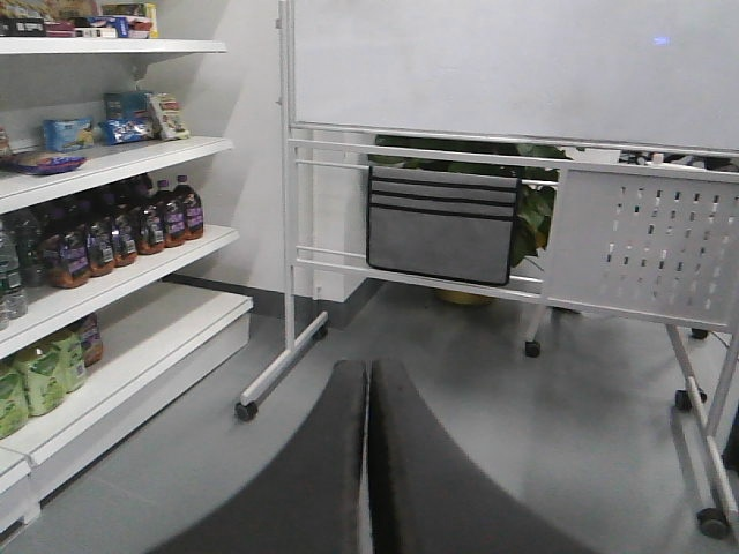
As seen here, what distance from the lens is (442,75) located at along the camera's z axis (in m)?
1.39

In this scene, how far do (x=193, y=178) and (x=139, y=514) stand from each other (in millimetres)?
1214

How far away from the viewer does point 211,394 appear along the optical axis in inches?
69.02

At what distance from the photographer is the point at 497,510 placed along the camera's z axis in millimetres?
67

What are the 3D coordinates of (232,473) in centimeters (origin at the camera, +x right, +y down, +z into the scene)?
(-33.2, 53.3, 143.7)

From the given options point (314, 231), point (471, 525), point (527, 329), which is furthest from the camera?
point (527, 329)

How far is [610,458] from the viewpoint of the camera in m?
1.52

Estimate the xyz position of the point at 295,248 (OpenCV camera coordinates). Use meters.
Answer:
(-0.210, -0.036, 1.694)

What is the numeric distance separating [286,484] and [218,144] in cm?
182.1

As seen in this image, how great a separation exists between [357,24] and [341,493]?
4.886ft

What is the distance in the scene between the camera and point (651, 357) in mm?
2035

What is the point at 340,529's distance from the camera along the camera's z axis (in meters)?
0.06

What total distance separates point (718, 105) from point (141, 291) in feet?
5.92

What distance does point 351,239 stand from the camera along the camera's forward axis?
2.06 metres

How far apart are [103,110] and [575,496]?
1.72 meters

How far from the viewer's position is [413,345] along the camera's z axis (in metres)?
2.06

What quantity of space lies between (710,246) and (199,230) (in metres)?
1.41

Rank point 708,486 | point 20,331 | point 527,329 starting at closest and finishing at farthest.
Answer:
point 20,331
point 708,486
point 527,329

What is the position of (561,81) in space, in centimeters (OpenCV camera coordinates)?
(44.8, -41.1, 131.1)

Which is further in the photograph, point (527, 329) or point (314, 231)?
point (527, 329)

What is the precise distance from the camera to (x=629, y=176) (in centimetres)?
132.8

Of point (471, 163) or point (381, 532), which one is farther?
point (471, 163)

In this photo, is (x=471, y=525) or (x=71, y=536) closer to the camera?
(x=471, y=525)
